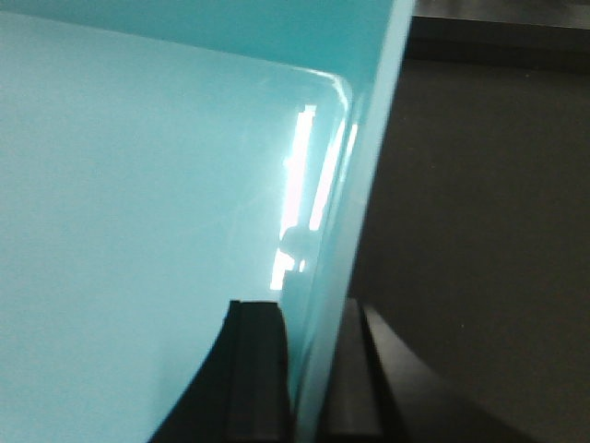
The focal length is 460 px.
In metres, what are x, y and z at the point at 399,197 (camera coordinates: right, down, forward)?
(0.137, -0.012, 0.594)

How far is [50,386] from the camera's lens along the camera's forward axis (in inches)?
7.01

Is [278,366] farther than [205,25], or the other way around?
[205,25]

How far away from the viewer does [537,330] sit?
47.8cm

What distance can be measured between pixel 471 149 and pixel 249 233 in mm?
524

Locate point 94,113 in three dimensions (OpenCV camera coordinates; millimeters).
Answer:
(-88, -41, 202)

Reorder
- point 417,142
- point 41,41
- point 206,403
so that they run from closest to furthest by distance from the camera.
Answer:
point 206,403 < point 41,41 < point 417,142

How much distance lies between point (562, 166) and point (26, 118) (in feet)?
2.052

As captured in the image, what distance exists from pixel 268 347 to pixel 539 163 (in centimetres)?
63.0

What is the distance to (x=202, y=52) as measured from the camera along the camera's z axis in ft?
0.675

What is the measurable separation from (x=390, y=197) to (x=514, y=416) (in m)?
0.277

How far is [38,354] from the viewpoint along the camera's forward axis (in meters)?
0.181

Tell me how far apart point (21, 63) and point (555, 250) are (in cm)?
55.0

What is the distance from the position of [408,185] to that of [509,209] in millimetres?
126

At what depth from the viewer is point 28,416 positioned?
17.5 centimetres

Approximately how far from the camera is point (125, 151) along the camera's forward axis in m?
0.199

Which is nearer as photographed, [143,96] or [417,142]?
[143,96]

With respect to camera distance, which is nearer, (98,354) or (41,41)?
(98,354)

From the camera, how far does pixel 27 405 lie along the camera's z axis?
0.176 metres

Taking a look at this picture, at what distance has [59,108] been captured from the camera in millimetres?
202

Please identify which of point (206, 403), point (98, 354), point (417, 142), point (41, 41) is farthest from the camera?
point (417, 142)

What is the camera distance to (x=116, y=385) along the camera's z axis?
0.181 m

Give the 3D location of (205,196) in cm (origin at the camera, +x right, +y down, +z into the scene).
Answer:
(-3.8, -0.5, 19.6)
